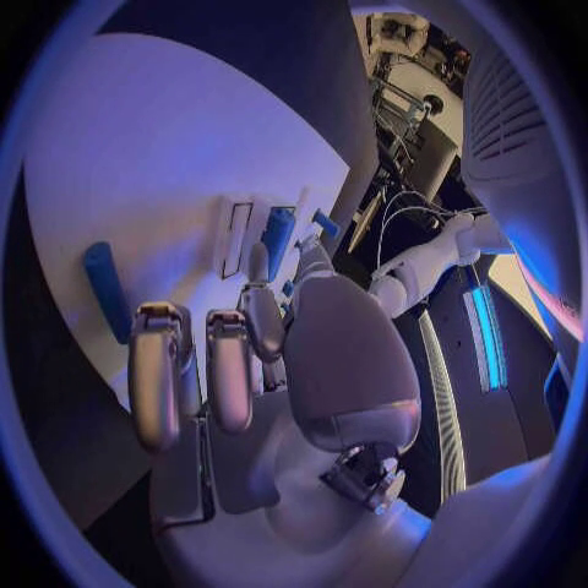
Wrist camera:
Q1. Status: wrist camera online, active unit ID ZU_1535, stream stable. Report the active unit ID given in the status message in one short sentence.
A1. The active unit ID is ZU_1535.

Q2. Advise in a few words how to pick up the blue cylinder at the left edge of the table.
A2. Grip gently around its middle.

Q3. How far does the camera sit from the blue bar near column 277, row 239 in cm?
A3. 14.2 centimetres.

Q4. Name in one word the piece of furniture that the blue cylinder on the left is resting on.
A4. Table

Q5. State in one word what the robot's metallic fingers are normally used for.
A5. Grasping

